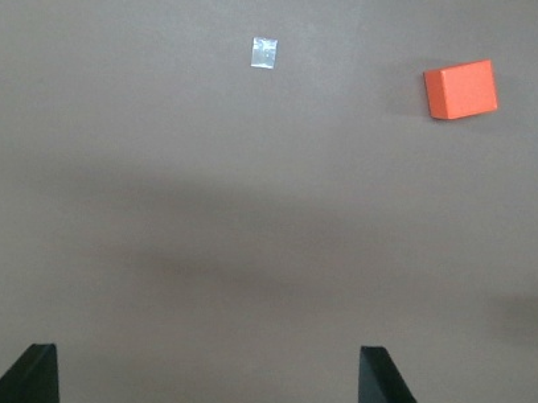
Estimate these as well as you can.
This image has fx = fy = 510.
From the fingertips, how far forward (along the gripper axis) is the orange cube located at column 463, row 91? Roughly 33.7 cm ahead of the tips.
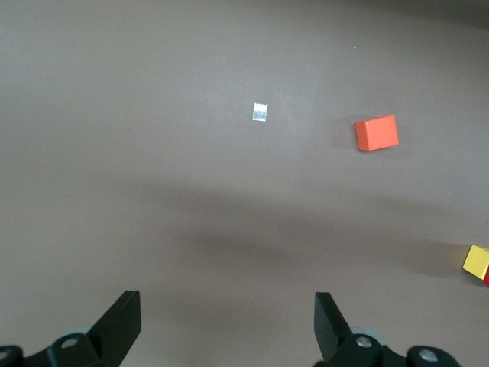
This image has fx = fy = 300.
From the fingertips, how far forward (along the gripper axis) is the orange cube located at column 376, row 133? Roughly 32.7 cm ahead of the tips.
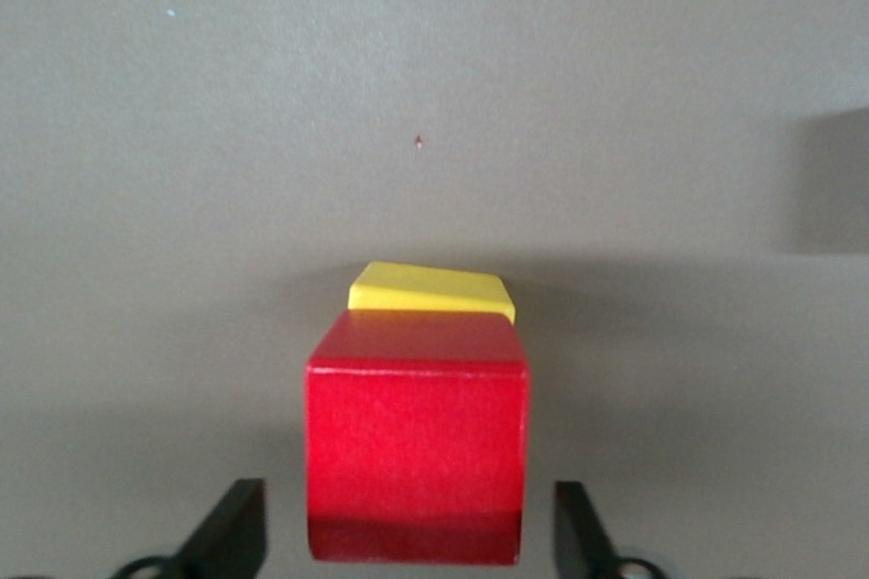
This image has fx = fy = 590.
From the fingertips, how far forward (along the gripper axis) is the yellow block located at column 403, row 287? Roughly 2.9 cm ahead of the tips.
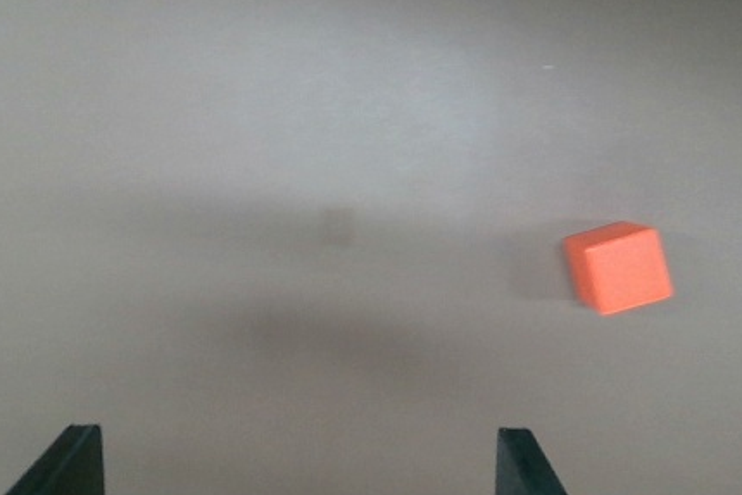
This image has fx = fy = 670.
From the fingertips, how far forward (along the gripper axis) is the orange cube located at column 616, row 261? Roughly 28.7 cm ahead of the tips.
